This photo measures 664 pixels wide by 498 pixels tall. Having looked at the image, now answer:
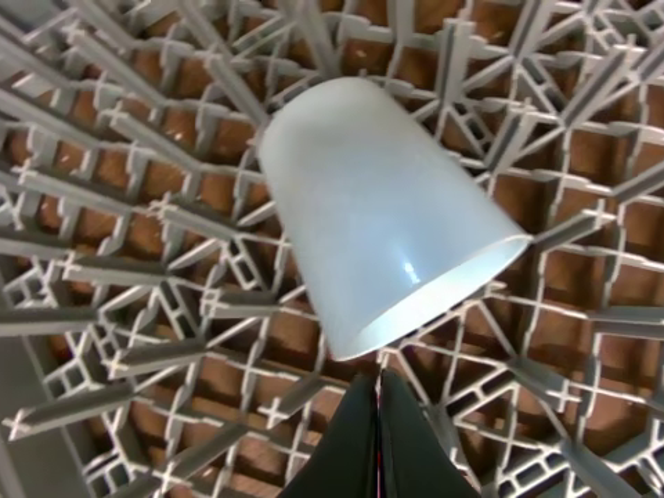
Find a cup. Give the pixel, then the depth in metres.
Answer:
(372,208), 0.147 metres

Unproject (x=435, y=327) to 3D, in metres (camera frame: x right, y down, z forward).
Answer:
(0.060, 0.046, 0.258)

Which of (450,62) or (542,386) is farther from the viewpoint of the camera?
(450,62)

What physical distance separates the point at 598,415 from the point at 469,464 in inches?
3.14

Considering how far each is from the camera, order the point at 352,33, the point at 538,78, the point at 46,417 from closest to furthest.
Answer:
the point at 46,417, the point at 538,78, the point at 352,33

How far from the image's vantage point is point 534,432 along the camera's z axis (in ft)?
0.82

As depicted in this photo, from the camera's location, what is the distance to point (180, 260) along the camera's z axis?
11.46 inches

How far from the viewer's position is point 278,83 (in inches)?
11.74

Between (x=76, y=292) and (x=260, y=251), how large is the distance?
133 mm

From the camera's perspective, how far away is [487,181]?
0.27 metres

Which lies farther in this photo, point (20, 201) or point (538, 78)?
point (20, 201)

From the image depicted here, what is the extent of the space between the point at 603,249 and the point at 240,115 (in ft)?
0.78

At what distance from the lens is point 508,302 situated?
260 millimetres

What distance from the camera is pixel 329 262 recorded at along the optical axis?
6.04 inches

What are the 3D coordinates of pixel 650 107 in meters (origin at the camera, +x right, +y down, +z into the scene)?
(0.197, -0.088, 0.259)

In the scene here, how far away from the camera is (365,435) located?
0.234ft

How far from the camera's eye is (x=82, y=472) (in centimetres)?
28.3

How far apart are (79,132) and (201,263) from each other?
113 mm
